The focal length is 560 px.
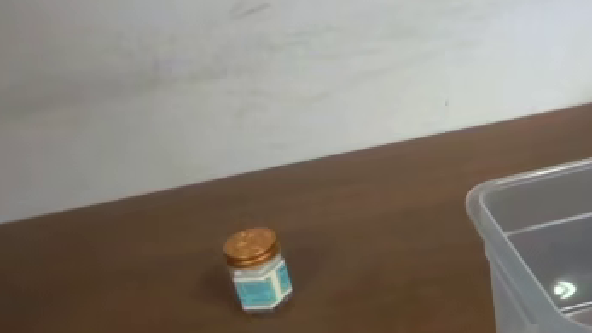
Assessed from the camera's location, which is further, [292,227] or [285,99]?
[285,99]

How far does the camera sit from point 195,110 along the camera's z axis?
62.6 centimetres

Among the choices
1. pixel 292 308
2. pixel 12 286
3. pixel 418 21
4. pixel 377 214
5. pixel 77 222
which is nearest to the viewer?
pixel 292 308

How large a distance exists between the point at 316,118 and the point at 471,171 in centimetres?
18.6

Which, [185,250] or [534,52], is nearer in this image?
[185,250]

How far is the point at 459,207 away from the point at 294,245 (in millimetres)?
148

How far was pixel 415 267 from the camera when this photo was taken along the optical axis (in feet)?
1.349

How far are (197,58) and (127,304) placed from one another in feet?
0.895

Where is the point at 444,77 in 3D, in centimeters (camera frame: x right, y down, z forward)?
(16.2, -9.6, 60.5)

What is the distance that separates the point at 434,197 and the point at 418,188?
2.3 centimetres

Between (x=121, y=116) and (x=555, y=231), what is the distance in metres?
0.483

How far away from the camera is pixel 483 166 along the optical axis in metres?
0.530

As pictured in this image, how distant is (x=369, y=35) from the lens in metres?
0.590

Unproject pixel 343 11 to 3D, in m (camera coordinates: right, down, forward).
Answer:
(0.050, -0.157, 0.582)

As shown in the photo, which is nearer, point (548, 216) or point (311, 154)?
point (548, 216)

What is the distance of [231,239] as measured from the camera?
406 millimetres

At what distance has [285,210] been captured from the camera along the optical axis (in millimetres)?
540

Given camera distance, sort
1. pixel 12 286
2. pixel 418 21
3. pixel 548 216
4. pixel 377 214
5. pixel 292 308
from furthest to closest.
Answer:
pixel 418 21
pixel 12 286
pixel 377 214
pixel 292 308
pixel 548 216

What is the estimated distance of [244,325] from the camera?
1.295 feet

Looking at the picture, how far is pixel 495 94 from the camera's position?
0.610 meters

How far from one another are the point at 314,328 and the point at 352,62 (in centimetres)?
32.1

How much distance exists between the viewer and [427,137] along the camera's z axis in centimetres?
62.1

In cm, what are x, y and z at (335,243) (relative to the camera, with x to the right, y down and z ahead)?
(3.4, 6.6, 46.8)
